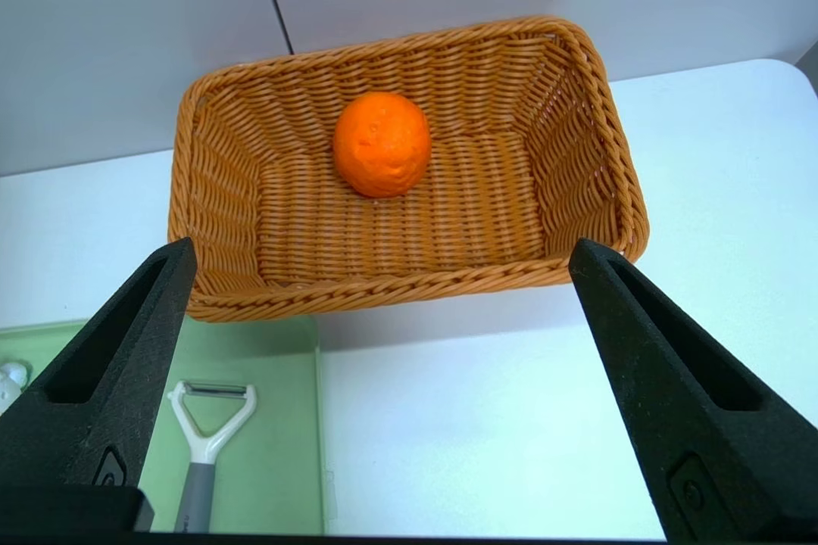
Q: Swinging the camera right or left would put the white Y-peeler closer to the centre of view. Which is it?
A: left
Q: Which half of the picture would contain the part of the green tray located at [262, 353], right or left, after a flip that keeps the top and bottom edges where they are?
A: right
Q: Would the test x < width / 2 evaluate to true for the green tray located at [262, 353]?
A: yes
